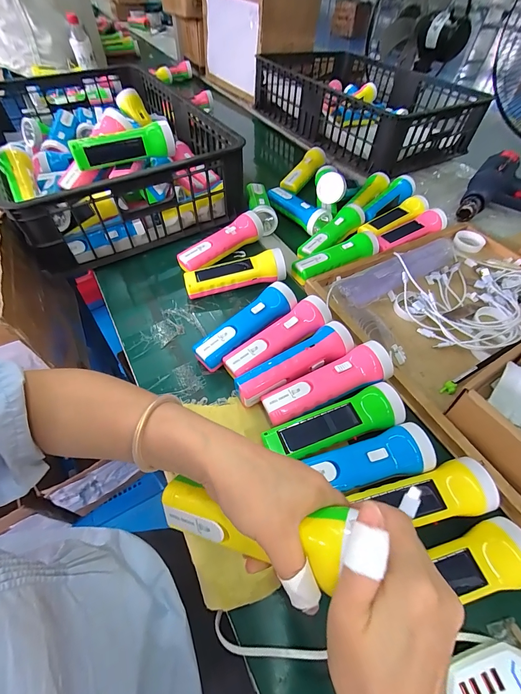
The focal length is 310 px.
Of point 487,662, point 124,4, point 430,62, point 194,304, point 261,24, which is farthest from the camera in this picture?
point 124,4

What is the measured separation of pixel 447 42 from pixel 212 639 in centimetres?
161.1

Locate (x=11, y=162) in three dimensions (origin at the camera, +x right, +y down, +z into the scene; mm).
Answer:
(-435, -323, 547)

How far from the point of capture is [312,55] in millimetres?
1016

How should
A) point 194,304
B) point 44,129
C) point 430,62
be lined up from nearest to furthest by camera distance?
point 194,304 < point 44,129 < point 430,62

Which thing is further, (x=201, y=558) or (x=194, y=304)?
(x=194, y=304)

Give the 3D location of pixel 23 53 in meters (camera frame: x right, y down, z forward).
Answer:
(-0.782, -0.968, 1.033)

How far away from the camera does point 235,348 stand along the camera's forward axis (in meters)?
0.421

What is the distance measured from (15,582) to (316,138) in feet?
3.397

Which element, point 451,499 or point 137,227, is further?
point 137,227

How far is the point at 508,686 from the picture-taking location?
9.43 inches

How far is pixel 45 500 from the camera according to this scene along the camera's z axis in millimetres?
754

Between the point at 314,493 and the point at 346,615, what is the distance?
6.4cm

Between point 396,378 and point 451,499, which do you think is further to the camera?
point 396,378

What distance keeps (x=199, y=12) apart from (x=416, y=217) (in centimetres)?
110.5

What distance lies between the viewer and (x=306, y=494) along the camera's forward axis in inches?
8.28

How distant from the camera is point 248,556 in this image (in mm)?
232

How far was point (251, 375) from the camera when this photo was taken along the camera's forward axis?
38.7 cm

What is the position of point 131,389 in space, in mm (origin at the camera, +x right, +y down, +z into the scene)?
(-110, 36, 267)

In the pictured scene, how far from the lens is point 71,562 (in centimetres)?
31.2

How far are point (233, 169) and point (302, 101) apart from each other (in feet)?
1.541

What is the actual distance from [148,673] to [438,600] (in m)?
0.328

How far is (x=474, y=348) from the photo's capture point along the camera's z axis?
433 mm
